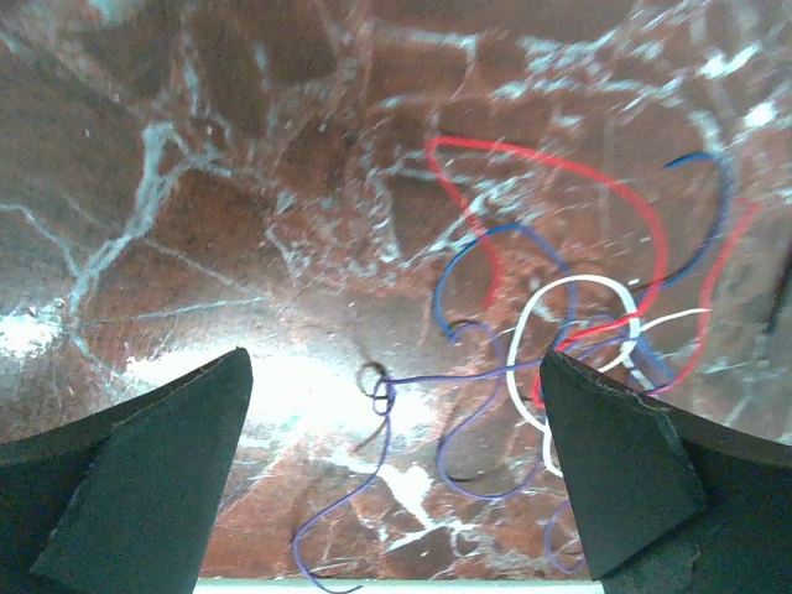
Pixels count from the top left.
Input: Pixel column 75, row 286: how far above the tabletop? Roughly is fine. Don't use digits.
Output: Zero millimetres
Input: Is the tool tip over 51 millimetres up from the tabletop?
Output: Yes
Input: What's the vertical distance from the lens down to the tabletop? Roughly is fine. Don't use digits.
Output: One hundred ninety-six millimetres
